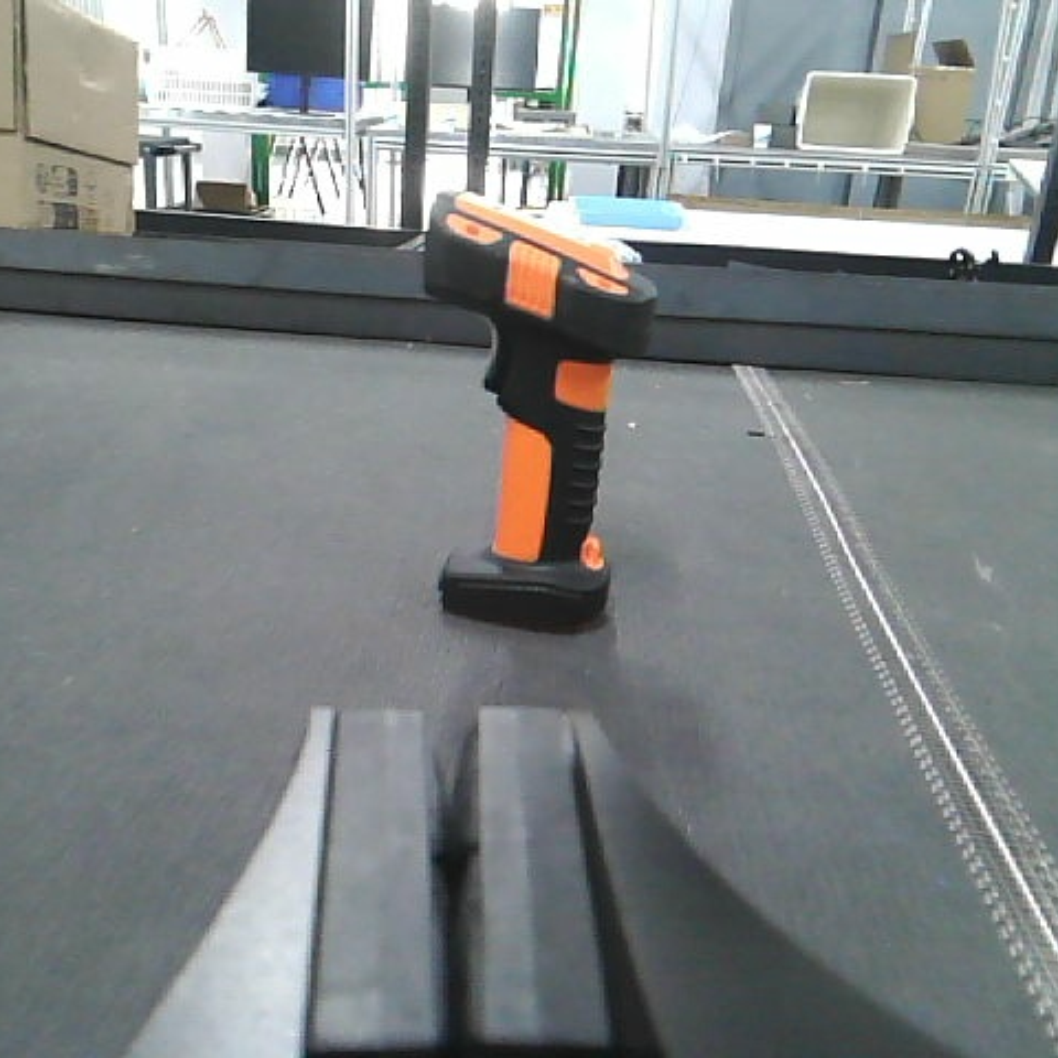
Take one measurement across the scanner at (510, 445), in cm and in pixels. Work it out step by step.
Physical size ≈ 17.9 cm
Edge pixels: (482, 617), (548, 219)
Size in pixels = √((548 - 482)² + (617 - 219)²) = 403 px
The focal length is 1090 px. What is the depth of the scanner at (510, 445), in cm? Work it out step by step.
Distance = focal length · physical size / size in pixels = 1090 · 17.9 / 403 = 48.4 cm
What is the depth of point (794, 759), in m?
0.414
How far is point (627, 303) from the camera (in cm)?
44.0
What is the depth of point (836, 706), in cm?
45.2
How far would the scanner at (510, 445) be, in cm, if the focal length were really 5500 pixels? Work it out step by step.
Distance = focal length · physical size / size in pixels = 5500 · 17.9 / 403 = 244.3 cm
